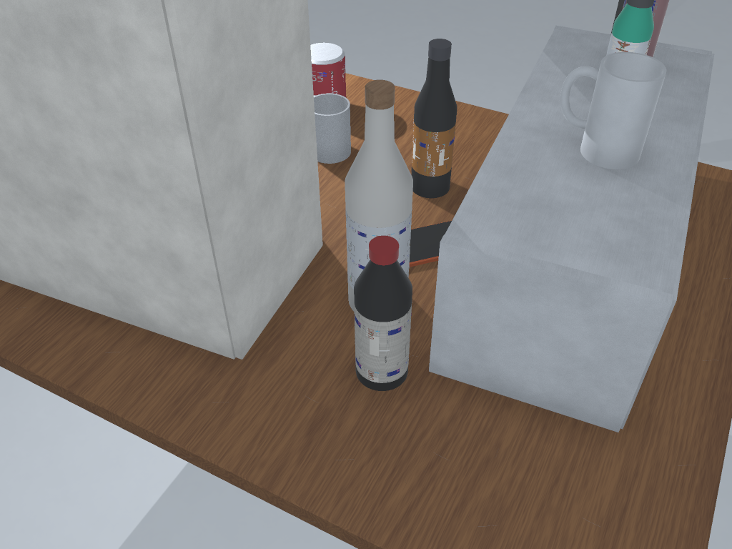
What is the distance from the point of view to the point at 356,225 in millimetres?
799

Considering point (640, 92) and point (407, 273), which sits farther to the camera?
point (407, 273)

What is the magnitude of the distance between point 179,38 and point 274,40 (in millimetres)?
159

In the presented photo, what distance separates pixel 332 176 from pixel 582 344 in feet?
1.76

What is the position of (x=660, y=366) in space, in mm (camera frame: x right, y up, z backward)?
(345, -108, -836)

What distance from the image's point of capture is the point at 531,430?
77.2cm

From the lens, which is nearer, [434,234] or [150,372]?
[150,372]

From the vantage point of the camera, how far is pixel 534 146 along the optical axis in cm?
81.7

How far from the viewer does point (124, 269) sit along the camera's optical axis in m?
0.82

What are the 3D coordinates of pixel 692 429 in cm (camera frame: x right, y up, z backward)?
(35.3, -16.8, -77.2)

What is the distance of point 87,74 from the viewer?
2.086ft

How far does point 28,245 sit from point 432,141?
54.4 cm

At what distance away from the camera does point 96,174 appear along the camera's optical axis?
2.369 ft

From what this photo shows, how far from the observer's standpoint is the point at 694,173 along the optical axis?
2.552 feet

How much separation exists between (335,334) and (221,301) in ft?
0.52

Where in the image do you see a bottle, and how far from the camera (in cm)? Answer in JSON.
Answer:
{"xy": [434, 126], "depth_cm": 98.8}

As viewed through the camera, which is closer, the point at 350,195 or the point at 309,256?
the point at 350,195

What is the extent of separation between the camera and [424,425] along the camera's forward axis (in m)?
0.78
